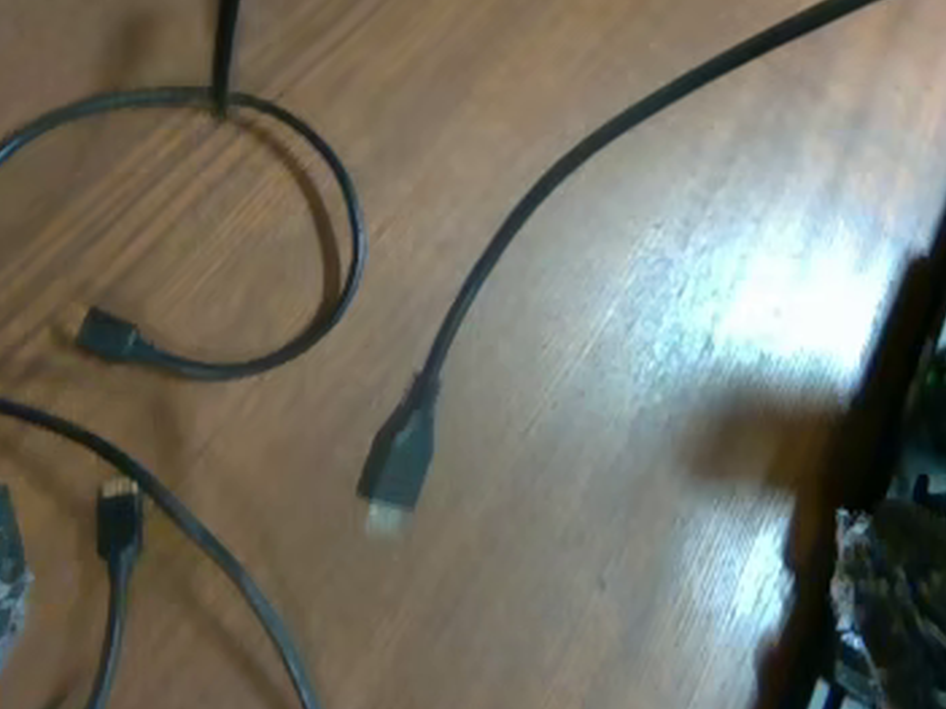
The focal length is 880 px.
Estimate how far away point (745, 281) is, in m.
0.44
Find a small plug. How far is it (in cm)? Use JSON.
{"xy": [117, 500], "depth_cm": 31.9}
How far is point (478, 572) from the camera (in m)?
0.35
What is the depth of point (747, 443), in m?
0.41
